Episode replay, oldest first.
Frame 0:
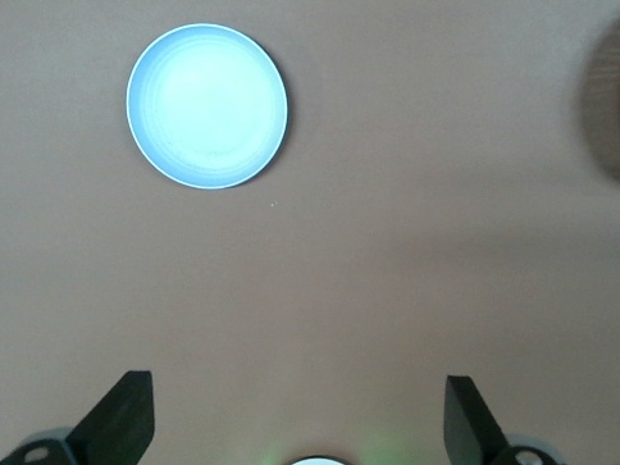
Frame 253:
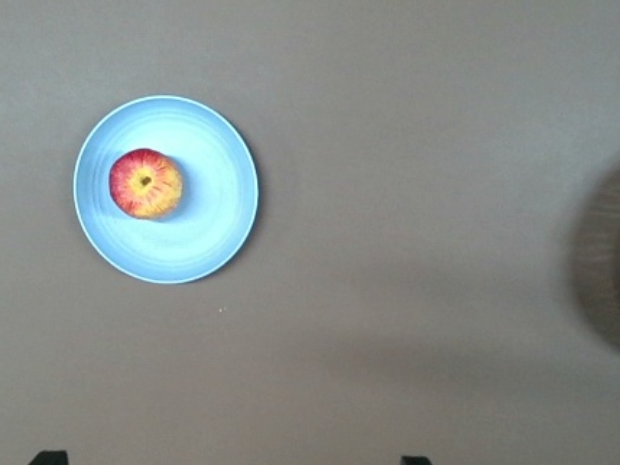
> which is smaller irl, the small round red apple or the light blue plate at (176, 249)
The small round red apple.
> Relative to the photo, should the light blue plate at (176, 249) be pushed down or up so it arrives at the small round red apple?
Up.
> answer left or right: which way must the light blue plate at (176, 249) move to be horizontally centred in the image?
Right.
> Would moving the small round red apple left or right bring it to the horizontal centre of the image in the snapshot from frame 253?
Right.
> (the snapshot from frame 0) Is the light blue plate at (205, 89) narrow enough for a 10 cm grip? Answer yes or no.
No.
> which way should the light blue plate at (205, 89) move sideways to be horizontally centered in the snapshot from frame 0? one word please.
Right.
